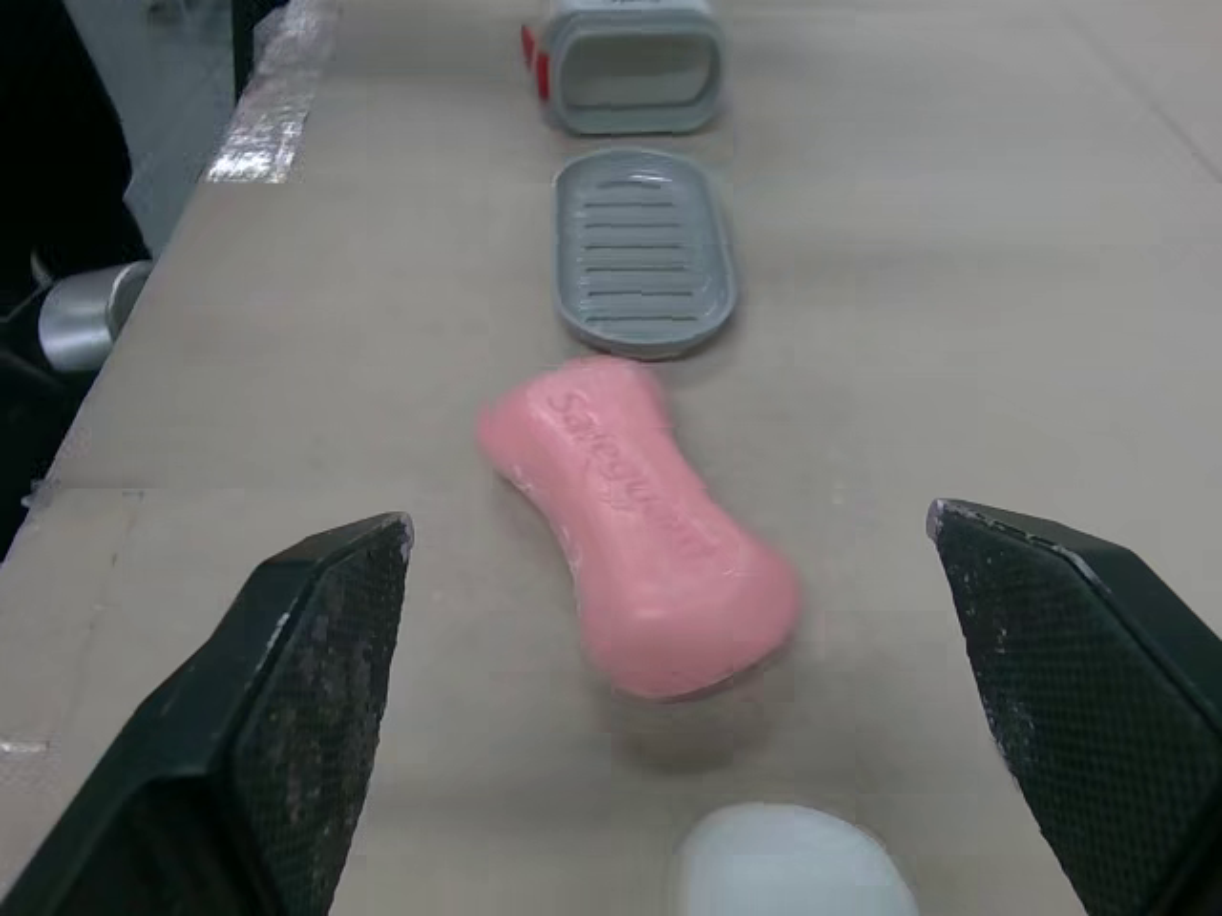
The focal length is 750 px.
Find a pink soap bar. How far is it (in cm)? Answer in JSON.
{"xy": [684, 600], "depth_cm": 14.9}
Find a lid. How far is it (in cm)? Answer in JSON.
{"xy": [646, 287], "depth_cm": 23.9}
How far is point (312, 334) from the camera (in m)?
0.222
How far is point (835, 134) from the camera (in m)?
0.298
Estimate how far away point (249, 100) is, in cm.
29.9
